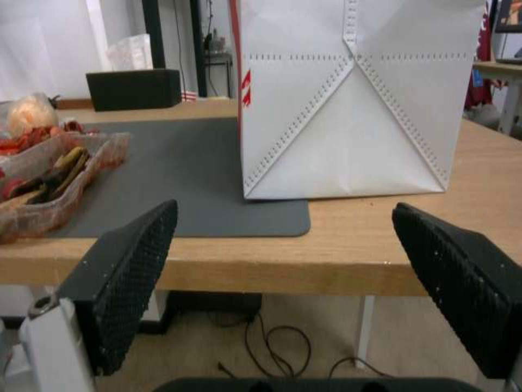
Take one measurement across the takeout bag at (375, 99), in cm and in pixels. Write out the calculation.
Actual size ≈ 20.0 cm
Edges: (238, 99), (464, 99)
Size in the image = 464 − 238 = 226 px
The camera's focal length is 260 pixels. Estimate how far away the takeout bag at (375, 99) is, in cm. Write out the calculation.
Distance from the camera = focal length × actual size / size in the image = 260 × 20.0 / 226 = 23.0 cm
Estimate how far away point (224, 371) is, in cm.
100.1
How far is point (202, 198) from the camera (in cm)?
25.4
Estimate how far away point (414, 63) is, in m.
0.223
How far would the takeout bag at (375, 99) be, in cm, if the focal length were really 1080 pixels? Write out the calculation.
Distance from the camera = focal length × actual size / size in the image = 1080 × 20.0 / 226 = 95.6 cm
